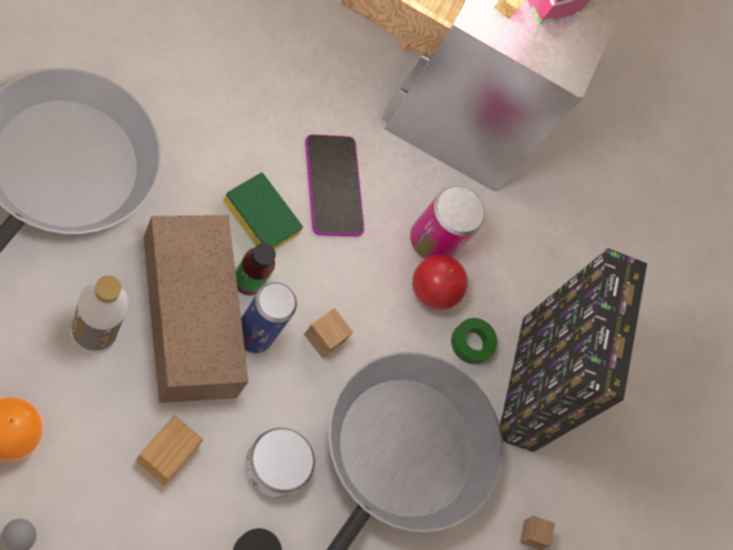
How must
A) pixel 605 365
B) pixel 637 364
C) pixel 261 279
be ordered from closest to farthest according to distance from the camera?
pixel 605 365
pixel 261 279
pixel 637 364

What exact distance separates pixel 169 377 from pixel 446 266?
0.414 m

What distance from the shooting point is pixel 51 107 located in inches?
68.76

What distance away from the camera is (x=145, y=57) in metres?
1.820

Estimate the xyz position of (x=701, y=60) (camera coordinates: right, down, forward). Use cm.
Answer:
(54.8, -35.0, 212.0)

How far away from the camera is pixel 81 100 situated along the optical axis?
1.759 metres

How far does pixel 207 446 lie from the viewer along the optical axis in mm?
1645

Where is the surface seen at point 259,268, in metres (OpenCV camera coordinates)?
(-0.137, -0.009, 1.664)

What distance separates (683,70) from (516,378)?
2.136 ft

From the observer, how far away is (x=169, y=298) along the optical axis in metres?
1.623

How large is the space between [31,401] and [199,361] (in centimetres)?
21.3

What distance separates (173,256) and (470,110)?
0.454m

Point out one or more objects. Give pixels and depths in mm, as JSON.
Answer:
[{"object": "ball", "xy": [18, 534], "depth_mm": 1502}, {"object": "phone", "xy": [333, 185], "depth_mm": 1826}]

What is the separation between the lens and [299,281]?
5.792 ft

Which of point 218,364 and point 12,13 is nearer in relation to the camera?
point 218,364

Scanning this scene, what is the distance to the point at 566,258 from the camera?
1.905 m

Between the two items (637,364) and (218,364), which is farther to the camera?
(637,364)

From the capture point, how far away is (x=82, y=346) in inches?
64.06
